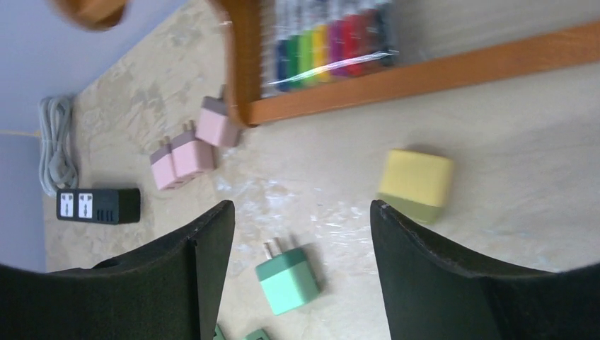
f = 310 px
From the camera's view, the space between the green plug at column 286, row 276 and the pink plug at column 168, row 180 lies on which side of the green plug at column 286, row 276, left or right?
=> left
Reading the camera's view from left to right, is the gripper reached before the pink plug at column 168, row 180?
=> no
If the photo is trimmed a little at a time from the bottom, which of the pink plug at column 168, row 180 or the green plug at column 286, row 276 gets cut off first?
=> the green plug
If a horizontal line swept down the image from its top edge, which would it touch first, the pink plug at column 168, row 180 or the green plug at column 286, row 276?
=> the pink plug
